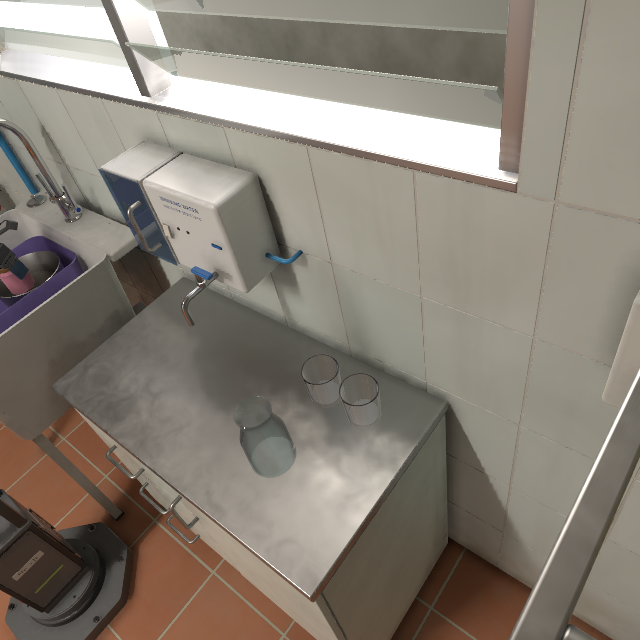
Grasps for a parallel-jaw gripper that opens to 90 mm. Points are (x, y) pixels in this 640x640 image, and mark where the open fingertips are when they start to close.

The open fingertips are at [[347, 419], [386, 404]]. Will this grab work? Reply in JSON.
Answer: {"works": true}

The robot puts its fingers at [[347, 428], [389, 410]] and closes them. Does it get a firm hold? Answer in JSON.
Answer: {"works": false, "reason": "slips"}

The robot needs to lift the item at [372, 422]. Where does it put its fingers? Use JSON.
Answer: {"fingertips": [[343, 417], [386, 403]]}

